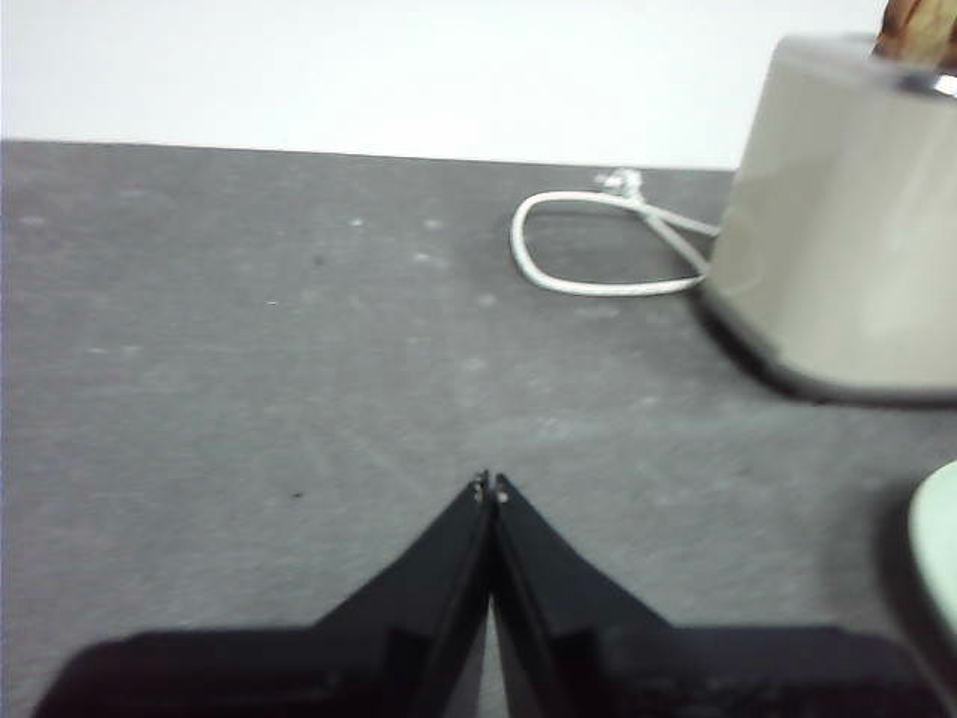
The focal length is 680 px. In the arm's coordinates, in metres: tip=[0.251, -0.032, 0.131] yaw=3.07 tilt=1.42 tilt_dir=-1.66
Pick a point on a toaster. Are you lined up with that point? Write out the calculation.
Toaster: at (844, 225)
Going straight down, the gripper lands: below the picture
Error right in the picture ≈ 0.182 m
Error up in the picture ≈ 0.236 m
Picture right, in the arm's axes = (cos(yaw), sin(yaw)) = (cos(3.07), sin(3.07)) = (-0.997, 0.072)
Picture up, in the arm's axes = (-sin(yaw), cos(yaw)) = (-0.072, -0.997)
Move = error right · picture right + error up · picture up = 0.182 · (-0.997, 0.072) + 0.236 · (-0.072, -0.997) = (-0.198, -0.222) m
New position = tip + move = (0.251, -0.032) + (-0.198, -0.222) = (0.053, -0.254) m
Length of the move = √((-0.198)² + (-0.222)²) = 0.297 m
Lined up (within 0.02 m)? 0.297 ≥ 0.02, so no
